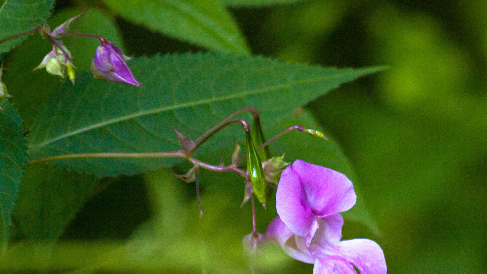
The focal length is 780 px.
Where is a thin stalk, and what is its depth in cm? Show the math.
Pixel: (111, 155)
Opposite edges: (28, 162), (184, 154)
Size in the image = √((184 − 28)² + (162 − 154)²) = 156 px
True size ≈ 3.9 cm
Depth = focal length × true size / size in the image = 780 × 3.9 / 156 = 19.5 cm
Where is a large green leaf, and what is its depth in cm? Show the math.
Pixel: (172, 105)
Opposite edges: (32, 138), (374, 70)
Size in the image = √((374 − 32)² + (138 − 70)²) = 349 px
True size ≈ 9.3 cm
Depth = focal length × true size / size in the image = 780 × 9.3 / 349 = 20.8 cm
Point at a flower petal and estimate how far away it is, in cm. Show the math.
Pixel: (312, 195)
Opposite edges: (276, 205), (352, 184)
Size in the image = √((352 − 276)² + (205 − 184)²) = 79 px
True size ≈ 1.9 cm
Depth = focal length × true size / size in the image = 780 × 1.9 / 79 = 18.8 cm
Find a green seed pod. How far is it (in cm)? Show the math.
Pixel: (256, 171)
Opposite edges: (247, 131), (264, 206)
Size in the image = √((264 − 247)² + (206 − 131)²) = 77 px
True size ≈ 1.8 cm
Depth = focal length × true size / size in the image = 780 × 1.8 / 77 = 18.2 cm
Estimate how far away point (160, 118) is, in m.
0.21
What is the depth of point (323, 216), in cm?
19.5
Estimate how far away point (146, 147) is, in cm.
20.2
